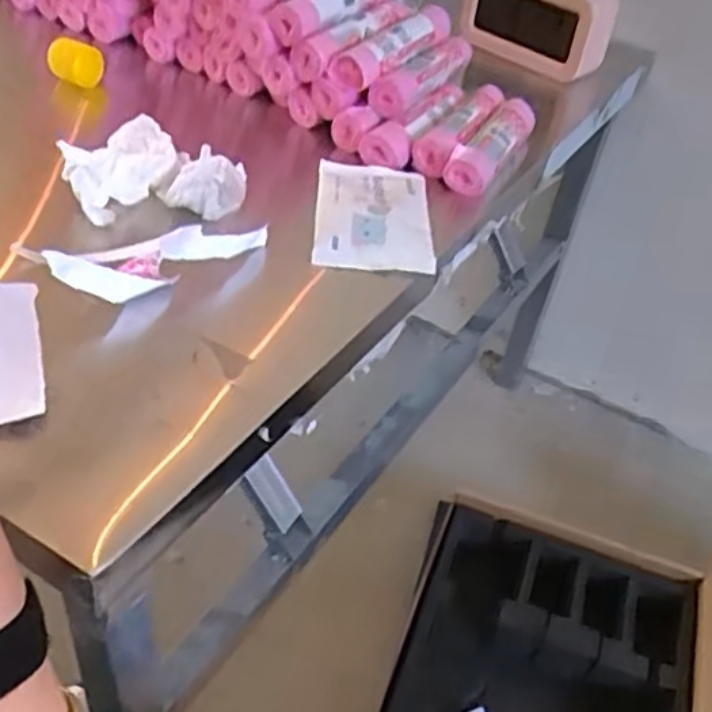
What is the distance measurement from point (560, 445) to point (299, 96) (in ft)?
2.122

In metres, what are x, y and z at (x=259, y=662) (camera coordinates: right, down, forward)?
(-0.084, 0.268, 0.690)

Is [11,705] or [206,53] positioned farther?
[206,53]

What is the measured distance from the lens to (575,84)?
2.559ft

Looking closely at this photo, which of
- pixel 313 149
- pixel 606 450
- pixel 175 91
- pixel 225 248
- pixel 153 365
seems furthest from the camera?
pixel 606 450

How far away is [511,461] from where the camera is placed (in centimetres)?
104.0

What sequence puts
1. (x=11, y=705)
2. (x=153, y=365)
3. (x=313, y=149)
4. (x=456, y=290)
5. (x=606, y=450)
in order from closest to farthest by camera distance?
(x=11, y=705) → (x=153, y=365) → (x=313, y=149) → (x=606, y=450) → (x=456, y=290)

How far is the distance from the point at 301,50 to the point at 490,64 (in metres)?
0.301

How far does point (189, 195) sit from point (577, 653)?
1.821 ft

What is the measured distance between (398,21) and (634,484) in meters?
0.641

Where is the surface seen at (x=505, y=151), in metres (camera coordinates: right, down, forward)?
(0.111, -0.152, 0.588)

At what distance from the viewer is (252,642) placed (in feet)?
2.276

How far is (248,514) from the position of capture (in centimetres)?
91.5

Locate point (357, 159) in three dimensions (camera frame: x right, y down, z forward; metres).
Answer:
(0.001, -0.145, 0.586)

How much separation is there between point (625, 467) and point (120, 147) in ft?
2.449

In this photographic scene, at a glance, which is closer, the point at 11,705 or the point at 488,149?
the point at 11,705

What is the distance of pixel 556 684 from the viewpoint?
735mm

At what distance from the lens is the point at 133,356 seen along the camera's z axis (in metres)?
0.410

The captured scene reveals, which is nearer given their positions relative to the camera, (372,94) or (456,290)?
(372,94)

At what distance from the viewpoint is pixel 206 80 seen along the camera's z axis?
0.687 m

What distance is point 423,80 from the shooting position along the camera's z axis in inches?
24.31

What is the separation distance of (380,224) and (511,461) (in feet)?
2.033

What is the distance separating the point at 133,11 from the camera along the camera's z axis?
0.690m
